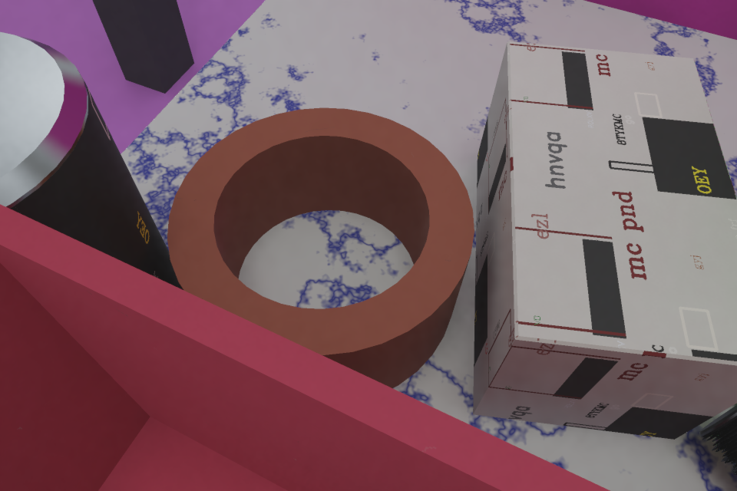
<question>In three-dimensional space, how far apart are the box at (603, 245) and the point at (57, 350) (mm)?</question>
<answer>about 155 mm</answer>
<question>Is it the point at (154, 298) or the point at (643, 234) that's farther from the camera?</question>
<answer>the point at (643, 234)</answer>
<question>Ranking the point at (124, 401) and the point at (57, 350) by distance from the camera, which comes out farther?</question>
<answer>the point at (124, 401)</answer>
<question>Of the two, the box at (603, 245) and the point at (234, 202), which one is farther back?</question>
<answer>the point at (234, 202)</answer>
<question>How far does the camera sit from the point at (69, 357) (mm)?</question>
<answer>about 151 mm</answer>
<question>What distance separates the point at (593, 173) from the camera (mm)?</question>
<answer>about 188 mm</answer>
